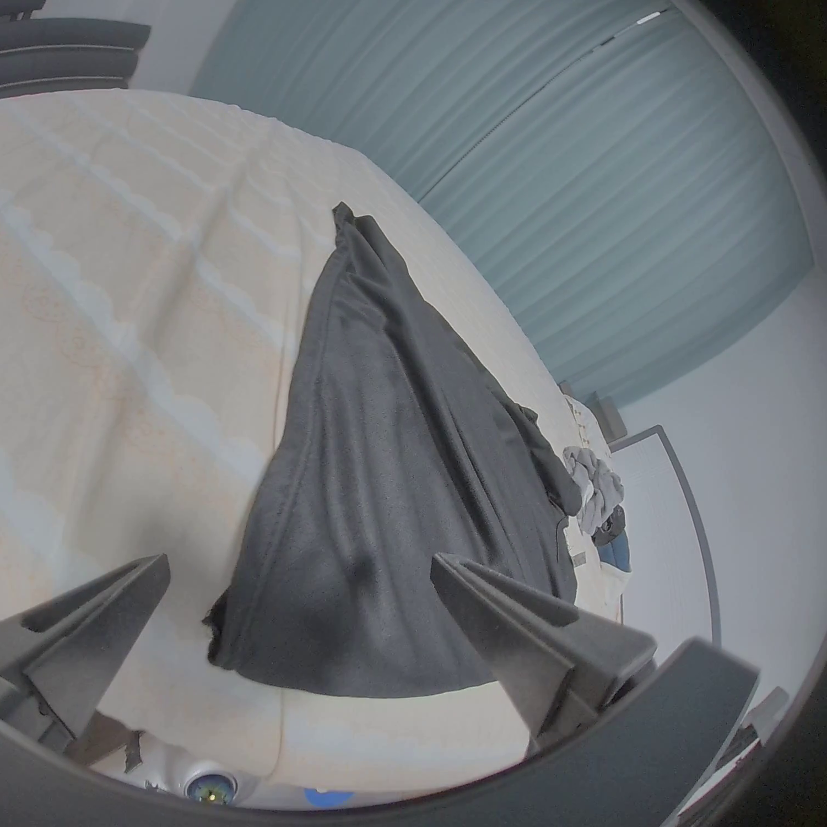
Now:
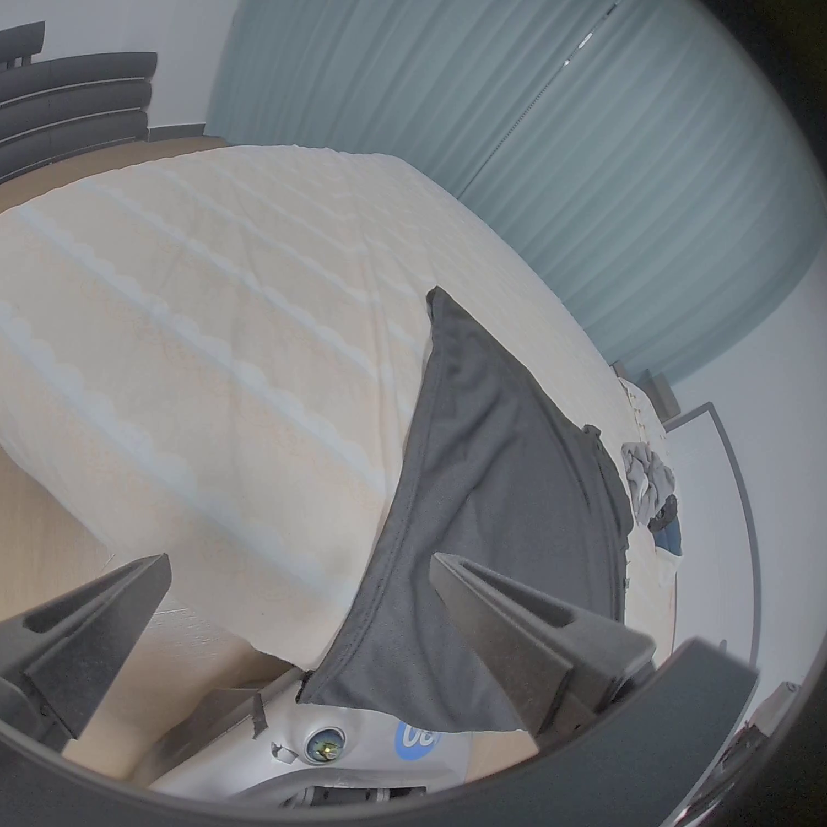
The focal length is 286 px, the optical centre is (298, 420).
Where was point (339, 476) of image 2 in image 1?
[56, 317]
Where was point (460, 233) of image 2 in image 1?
[400, 213]
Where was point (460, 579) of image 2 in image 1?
on the gripper
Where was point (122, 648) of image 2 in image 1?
on the gripper
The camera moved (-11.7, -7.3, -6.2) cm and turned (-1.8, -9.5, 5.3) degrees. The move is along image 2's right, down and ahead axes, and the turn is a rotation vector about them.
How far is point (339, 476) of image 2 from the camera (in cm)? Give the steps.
Match in image 1: (56, 317)
Lens distortion: too large to triangulate
Estimated depth ~ 17.4 cm
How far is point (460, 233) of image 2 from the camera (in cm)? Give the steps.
Match in image 1: (400, 213)
Lens distortion: too large to triangulate
Estimated depth ~ 56.9 cm
